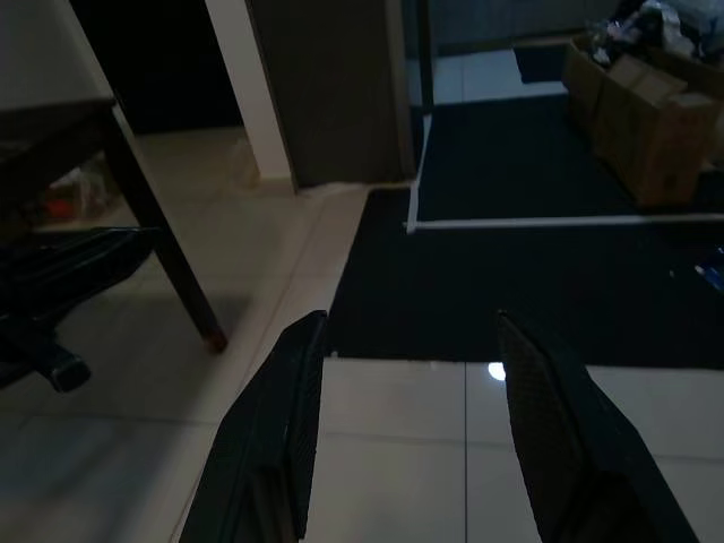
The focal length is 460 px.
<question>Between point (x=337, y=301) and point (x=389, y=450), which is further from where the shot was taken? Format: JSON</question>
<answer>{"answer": "point (x=337, y=301)"}</answer>
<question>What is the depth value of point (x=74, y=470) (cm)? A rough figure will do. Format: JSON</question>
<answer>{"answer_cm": 97}</answer>
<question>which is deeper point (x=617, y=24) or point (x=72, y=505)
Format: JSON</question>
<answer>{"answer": "point (x=617, y=24)"}</answer>
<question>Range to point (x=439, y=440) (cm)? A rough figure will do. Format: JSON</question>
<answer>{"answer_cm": 90}</answer>
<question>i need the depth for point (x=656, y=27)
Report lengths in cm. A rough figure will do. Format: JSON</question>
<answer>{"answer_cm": 143}</answer>
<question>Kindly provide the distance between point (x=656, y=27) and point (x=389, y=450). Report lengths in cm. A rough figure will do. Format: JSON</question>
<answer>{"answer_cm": 149}</answer>
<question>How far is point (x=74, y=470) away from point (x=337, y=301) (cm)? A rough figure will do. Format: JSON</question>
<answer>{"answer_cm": 70}</answer>
